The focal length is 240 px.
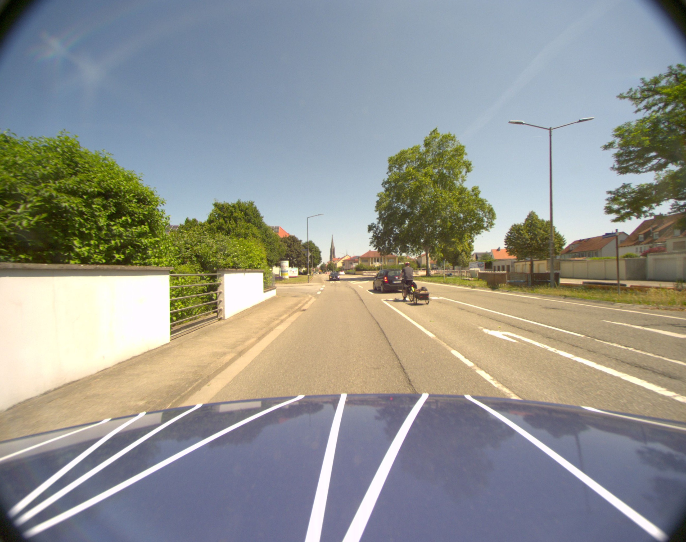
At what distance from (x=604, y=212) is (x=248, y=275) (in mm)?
23060

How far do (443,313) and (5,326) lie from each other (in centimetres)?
960

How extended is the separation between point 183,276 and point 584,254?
3630 inches

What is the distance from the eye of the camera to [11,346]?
8.63ft

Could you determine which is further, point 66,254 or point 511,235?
point 511,235

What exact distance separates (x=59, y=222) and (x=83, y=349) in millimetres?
1739

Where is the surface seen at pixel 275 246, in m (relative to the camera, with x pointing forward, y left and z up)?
(42.66, 12.15, 4.80)

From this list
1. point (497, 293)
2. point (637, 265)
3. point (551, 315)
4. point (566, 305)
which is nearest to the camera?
point (551, 315)

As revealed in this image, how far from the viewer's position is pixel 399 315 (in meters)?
8.62

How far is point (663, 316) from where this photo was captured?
7.33 metres

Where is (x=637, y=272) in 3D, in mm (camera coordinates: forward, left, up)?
(25532, -31048, 156)

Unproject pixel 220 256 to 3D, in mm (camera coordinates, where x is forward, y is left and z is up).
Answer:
(7763, 4009, 568)

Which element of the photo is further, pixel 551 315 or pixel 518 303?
pixel 518 303

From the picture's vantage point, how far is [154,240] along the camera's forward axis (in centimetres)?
498

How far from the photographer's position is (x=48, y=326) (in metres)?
2.95

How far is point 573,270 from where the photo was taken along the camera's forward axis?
1353 inches

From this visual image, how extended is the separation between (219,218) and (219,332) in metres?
28.1

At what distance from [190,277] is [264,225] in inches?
1312

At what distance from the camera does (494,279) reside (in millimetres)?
16380

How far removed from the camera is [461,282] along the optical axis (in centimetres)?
2277

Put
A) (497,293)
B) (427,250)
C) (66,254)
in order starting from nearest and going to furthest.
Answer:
(66,254) → (497,293) → (427,250)

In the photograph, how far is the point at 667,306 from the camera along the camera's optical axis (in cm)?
788

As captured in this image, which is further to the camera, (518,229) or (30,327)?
(518,229)
